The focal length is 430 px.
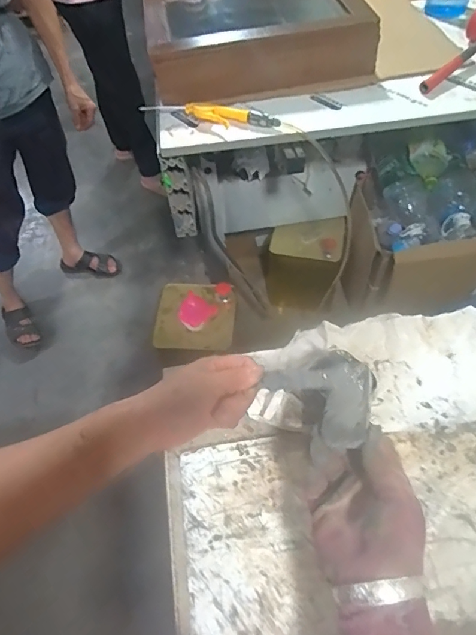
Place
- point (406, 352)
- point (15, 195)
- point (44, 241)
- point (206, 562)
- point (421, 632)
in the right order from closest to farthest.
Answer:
point (421, 632)
point (206, 562)
point (406, 352)
point (15, 195)
point (44, 241)

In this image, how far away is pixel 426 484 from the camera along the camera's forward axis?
1.472ft

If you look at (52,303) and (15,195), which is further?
(52,303)

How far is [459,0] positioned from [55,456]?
139.6cm

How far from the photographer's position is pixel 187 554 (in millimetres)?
420

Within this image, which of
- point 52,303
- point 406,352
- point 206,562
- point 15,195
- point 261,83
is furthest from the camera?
point 52,303

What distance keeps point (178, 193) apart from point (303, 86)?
0.371 metres

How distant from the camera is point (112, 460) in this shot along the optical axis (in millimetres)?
363

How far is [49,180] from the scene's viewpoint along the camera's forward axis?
152.2cm

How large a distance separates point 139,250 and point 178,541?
5.621 ft

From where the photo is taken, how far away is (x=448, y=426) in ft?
1.572

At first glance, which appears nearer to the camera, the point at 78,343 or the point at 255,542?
the point at 255,542

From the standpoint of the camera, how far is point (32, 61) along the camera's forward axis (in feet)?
4.063

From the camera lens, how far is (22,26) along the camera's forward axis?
3.884 feet

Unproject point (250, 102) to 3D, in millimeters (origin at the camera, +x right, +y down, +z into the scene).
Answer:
(28, -477, 958)

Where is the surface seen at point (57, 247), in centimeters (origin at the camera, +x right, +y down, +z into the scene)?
(-92.6, -35.7, 220.7)

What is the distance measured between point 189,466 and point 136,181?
84.25 inches

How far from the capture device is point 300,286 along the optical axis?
1.666 meters

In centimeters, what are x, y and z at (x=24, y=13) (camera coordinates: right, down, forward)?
(-58.9, -83.9, 118.1)

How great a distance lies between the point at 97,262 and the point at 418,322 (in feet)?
5.543

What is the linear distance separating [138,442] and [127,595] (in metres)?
1.127

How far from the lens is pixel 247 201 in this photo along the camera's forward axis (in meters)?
1.436

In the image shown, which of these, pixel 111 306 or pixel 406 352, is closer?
pixel 406 352
